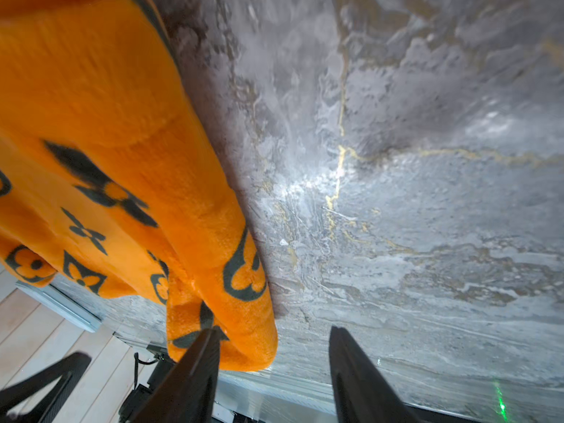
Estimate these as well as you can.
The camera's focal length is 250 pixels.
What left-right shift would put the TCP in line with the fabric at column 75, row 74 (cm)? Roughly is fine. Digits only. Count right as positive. -6
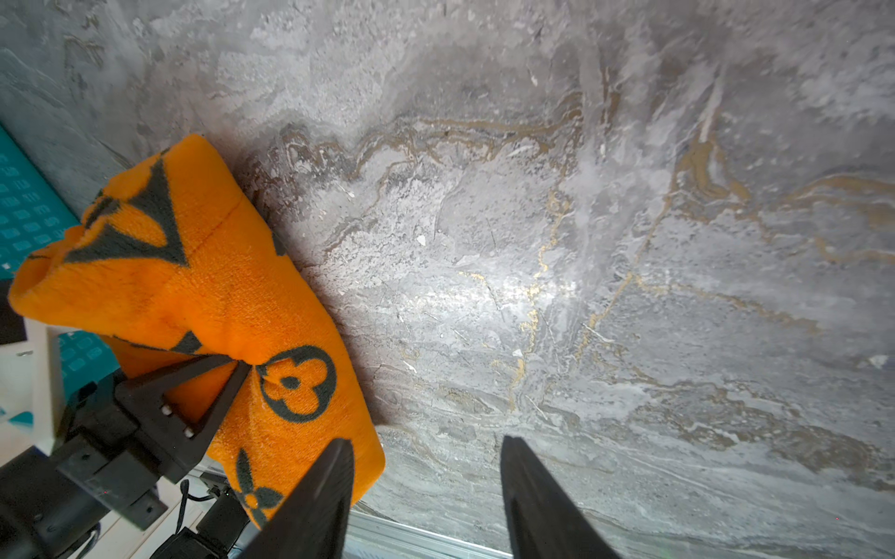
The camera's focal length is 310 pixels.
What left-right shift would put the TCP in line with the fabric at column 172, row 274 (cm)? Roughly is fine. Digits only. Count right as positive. -14
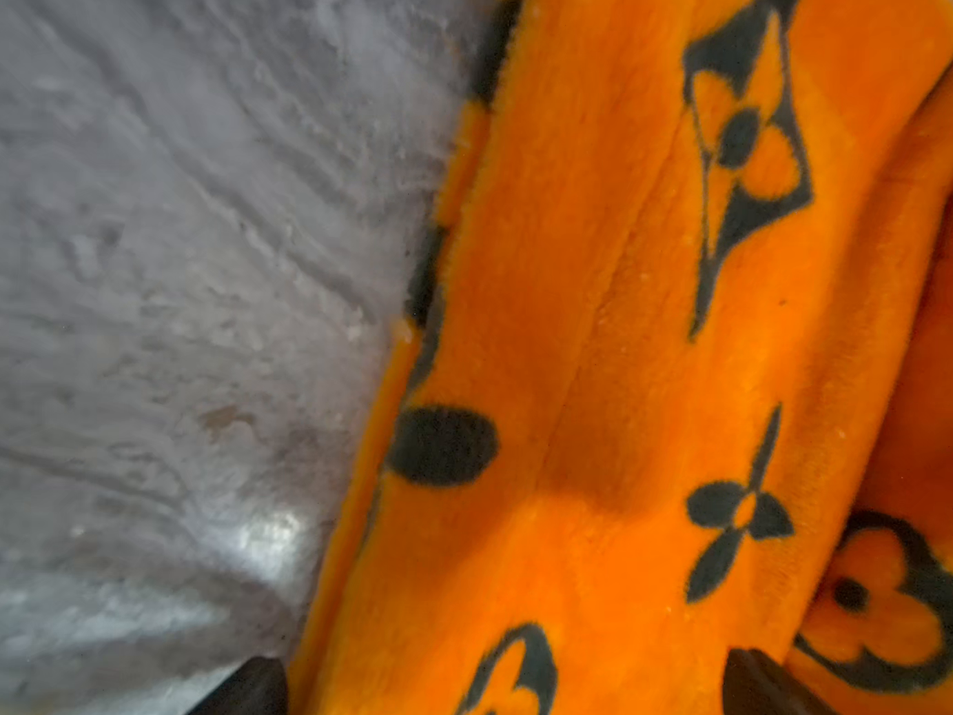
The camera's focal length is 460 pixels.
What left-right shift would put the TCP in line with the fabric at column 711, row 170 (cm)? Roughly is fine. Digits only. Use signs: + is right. 4
